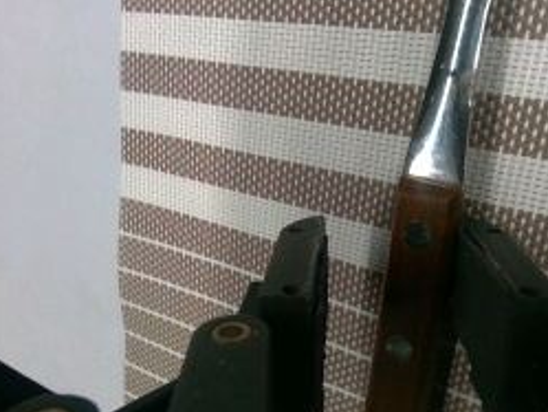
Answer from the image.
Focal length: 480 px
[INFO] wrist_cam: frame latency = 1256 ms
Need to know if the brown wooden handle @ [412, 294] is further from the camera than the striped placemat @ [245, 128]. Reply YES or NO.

NO

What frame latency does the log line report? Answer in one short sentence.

The reported frame latency is 1256 ms.

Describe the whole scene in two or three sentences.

Black gripper fingers reach in from the bottom of the view, on either side of a utensil with a brown wooden handle and a shiny metal shaft. The utensil is over a woven mat with brown and white stripes. A plain pale surface fills the left side.

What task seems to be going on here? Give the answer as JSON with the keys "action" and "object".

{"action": "grasping or positioning to grasp", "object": "utensil with a wooden handle"}

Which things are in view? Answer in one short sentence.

In view are a wooden-handled metal utensil, a brown and white striped mat, a pale surface and black gripper fingers.

